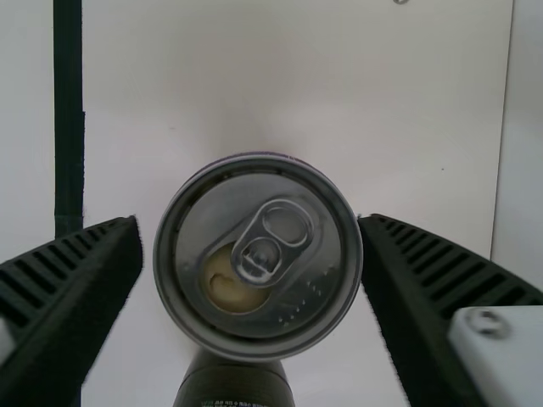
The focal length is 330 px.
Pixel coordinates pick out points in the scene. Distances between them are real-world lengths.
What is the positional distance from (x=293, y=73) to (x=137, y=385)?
248 millimetres

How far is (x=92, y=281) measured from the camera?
8.2 cm

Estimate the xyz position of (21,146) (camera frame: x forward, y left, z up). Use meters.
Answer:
(0.223, 0.169, 0.038)

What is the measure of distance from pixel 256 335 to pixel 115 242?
0.162ft

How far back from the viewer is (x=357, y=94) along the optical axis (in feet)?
0.765

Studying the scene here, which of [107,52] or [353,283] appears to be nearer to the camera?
[353,283]

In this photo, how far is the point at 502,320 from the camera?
6.1 centimetres

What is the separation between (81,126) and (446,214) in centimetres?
26.5

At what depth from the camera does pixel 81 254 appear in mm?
91

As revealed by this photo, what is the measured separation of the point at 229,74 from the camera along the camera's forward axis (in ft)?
0.746

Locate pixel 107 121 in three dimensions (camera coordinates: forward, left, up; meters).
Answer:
(0.225, 0.112, 0.055)

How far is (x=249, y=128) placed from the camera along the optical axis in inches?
9.08

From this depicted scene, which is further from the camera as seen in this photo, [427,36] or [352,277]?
[427,36]

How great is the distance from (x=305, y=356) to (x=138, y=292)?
129 mm

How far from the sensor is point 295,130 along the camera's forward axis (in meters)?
0.232

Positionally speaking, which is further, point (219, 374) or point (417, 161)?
point (417, 161)

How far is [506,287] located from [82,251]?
106mm

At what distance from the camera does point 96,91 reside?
223mm

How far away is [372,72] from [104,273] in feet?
0.706

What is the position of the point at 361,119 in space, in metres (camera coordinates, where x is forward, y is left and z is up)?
(0.235, -0.063, 0.059)

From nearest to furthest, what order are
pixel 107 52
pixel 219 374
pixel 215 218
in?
pixel 215 218, pixel 219 374, pixel 107 52

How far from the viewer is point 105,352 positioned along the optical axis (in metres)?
0.236

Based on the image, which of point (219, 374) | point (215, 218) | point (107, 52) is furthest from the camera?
point (107, 52)
